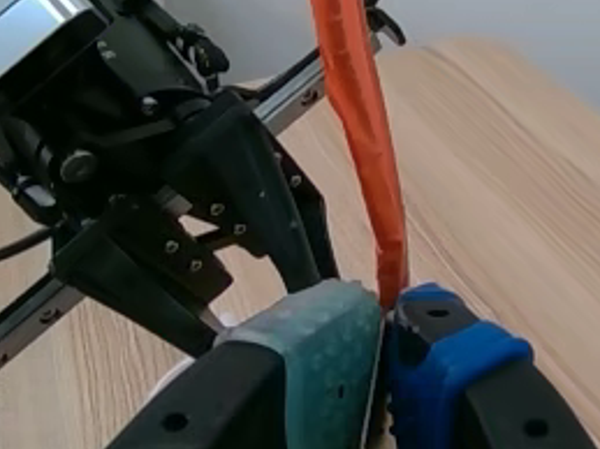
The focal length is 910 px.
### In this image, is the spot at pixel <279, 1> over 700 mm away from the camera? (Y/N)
Y

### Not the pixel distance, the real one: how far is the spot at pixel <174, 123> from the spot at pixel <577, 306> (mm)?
384 mm

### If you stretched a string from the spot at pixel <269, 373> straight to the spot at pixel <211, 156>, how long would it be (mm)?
160 mm

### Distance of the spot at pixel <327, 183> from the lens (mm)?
761 mm

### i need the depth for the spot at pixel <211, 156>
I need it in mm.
253 mm

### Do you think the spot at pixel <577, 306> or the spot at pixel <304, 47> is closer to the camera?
the spot at pixel <577, 306>

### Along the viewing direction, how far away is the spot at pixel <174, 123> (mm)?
266 mm

